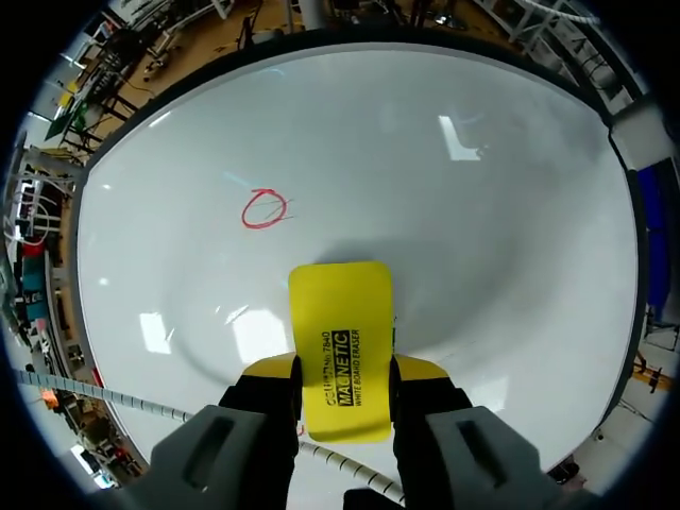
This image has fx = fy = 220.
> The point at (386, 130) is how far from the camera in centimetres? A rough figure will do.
About 13cm
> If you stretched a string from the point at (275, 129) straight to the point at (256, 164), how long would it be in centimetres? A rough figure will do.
About 3cm
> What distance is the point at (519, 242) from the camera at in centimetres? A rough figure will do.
About 12cm
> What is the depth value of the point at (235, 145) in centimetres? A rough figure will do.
About 13cm
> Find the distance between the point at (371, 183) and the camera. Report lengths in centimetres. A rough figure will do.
About 13cm
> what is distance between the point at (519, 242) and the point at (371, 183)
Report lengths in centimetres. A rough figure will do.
About 11cm
